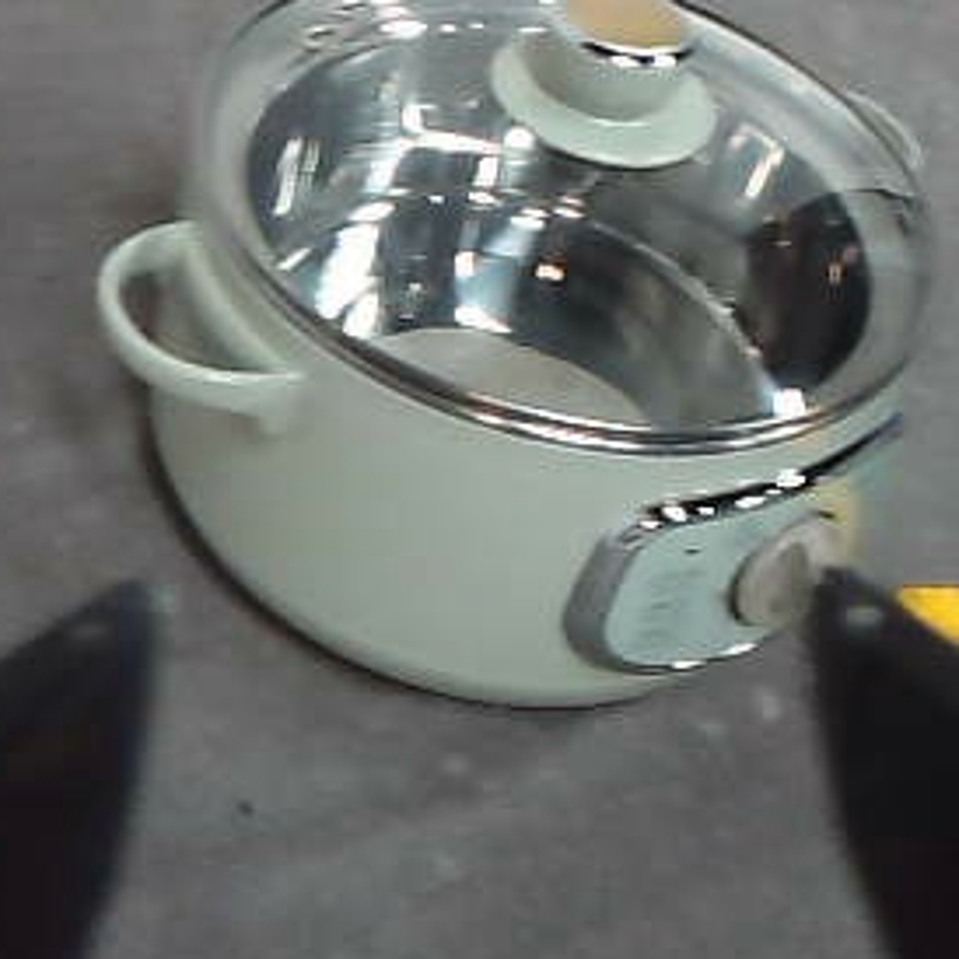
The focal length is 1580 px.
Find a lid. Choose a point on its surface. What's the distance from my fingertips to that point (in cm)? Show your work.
Where the fingertips would meet: at (479, 628), depth ≈ 13.3 cm
Lid: at (537, 271), depth ≈ 60.6 cm
Forward = object depth - fingertip depth = 60.6 - 13.3 = 47.3 cm
Right of the fingertips ≈ 2.2 cm
Down from the fingertips ≈ -4.1 cm
Total distance = sqrt(forward^2 + right^2 + down^2) = sqrt(47.3^2 + 2.2^2 + (-4.1)^2) = 47.5 cm
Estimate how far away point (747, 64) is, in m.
0.575
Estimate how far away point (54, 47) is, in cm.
72.6
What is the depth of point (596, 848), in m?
0.478
